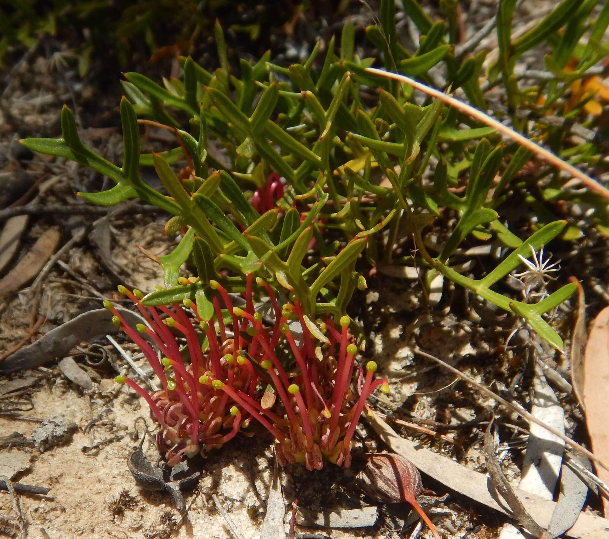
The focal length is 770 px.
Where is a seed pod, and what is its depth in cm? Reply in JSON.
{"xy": [389, 479], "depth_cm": 19.6}
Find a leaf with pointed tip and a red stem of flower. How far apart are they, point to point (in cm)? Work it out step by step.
Leaf with pointed tip: at (337, 266), depth ≈ 18.6 cm
Red stem of flower: at (358, 409), depth ≈ 19.1 cm
Offset across the image ≈ 3.6 cm
Depth offset = 19.1 - 18.6 = 0.5 cm
Total distance = √(offset across the image² + depth offset²) = √(3.6² + 0.5²) = 3.6 cm
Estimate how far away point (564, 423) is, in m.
0.210
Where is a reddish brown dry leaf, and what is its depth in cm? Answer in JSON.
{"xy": [578, 344], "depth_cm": 22.1}
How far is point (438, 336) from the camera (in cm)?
22.7
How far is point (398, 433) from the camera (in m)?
0.214
